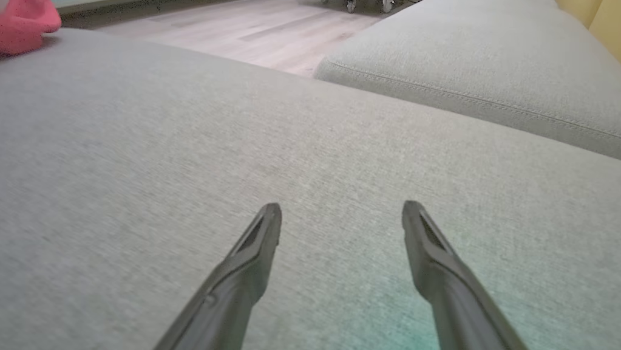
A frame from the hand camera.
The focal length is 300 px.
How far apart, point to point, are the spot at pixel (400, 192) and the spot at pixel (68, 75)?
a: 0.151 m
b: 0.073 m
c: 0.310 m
c
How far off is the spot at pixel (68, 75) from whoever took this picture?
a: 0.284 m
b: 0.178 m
a
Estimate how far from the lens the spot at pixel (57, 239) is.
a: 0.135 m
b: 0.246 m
a
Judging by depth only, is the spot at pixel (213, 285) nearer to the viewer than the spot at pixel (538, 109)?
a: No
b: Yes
b
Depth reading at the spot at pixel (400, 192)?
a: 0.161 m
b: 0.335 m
a
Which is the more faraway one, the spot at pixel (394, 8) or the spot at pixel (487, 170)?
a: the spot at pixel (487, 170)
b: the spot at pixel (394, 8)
b
